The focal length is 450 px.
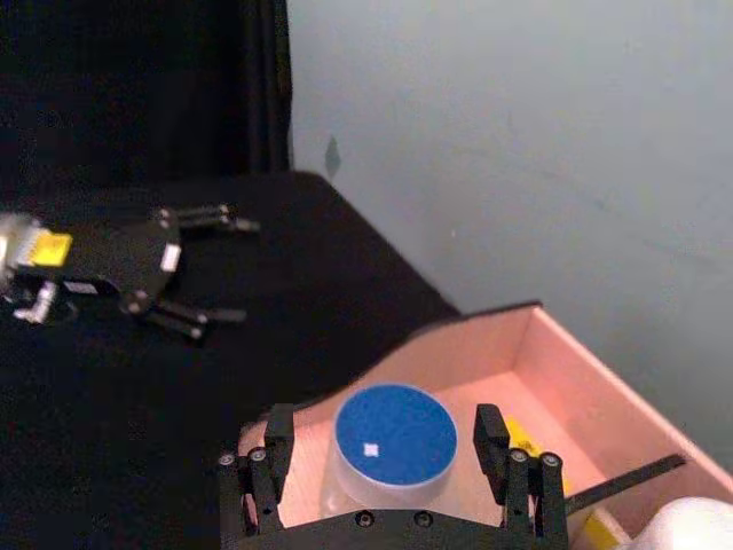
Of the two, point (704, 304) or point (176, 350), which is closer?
point (704, 304)

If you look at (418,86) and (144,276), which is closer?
(144,276)

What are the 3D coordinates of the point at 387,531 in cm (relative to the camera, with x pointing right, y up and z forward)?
(0.5, -5.8, 10.1)

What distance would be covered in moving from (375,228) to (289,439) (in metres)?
0.518

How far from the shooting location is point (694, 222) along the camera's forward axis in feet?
0.847

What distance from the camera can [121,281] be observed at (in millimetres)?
288

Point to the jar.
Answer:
(395,440)

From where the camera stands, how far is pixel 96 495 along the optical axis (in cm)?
29.9

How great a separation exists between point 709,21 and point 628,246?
131mm

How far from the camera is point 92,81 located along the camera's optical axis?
0.713m

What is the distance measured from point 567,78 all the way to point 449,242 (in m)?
0.210

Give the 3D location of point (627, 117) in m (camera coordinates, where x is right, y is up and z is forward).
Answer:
(0.166, 0.099, 0.281)

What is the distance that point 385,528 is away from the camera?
0.102 meters

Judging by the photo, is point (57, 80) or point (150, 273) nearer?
point (150, 273)

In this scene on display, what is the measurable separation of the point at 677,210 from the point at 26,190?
89.0cm

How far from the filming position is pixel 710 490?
188 mm

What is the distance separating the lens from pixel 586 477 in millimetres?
242

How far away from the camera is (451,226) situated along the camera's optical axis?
1.574 feet
